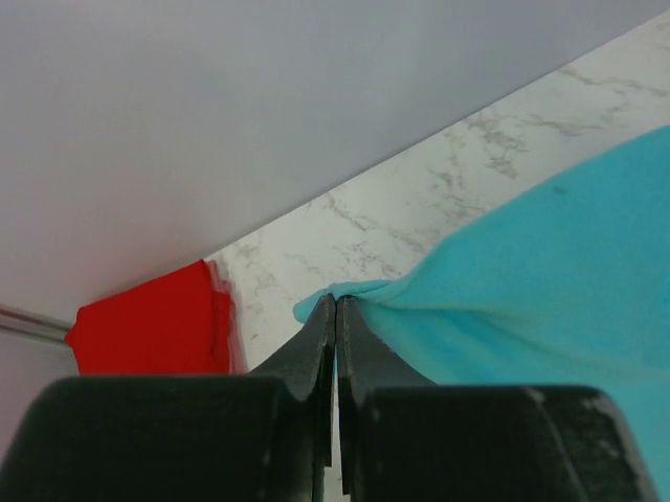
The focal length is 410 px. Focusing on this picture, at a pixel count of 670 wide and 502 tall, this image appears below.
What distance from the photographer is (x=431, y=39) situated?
51.3 centimetres

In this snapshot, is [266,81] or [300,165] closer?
[266,81]

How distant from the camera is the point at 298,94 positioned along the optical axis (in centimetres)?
50.7

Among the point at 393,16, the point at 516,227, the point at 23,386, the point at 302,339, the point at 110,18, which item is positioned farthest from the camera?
the point at 23,386

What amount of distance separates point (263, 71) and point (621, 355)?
0.43 metres

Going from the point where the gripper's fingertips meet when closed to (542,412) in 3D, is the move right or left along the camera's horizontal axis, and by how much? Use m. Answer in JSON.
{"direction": "right", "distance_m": 0.017}

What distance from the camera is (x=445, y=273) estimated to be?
205 millimetres

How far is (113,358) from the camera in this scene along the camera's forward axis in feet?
1.96

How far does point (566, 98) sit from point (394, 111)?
0.887 feet

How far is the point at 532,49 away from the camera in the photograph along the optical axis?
59.1 cm

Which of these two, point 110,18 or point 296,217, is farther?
point 296,217

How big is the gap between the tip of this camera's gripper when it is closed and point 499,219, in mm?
111

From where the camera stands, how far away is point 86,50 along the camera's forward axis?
1.249 ft

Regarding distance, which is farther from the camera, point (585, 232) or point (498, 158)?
point (498, 158)

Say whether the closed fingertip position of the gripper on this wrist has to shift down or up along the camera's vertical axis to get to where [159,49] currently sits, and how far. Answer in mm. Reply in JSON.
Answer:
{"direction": "up", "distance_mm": 221}

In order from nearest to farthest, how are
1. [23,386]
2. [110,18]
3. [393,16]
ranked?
[110,18]
[393,16]
[23,386]

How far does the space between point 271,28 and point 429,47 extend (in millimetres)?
210

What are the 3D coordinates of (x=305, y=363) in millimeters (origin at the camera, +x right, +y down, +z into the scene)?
(-7, 23, 86)

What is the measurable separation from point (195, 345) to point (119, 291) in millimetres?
223

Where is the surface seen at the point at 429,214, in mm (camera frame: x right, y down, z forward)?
(131, -56, 608)

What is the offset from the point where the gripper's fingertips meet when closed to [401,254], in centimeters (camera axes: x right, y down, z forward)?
(8.9, -1.6, 44.6)

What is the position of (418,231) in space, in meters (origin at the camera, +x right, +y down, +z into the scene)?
(0.113, -0.031, 0.602)

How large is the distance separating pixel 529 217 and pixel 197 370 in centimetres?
48.0

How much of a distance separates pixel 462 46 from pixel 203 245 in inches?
19.14

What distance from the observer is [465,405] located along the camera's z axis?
0.03m

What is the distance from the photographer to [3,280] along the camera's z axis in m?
0.57

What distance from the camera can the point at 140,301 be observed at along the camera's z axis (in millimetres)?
624
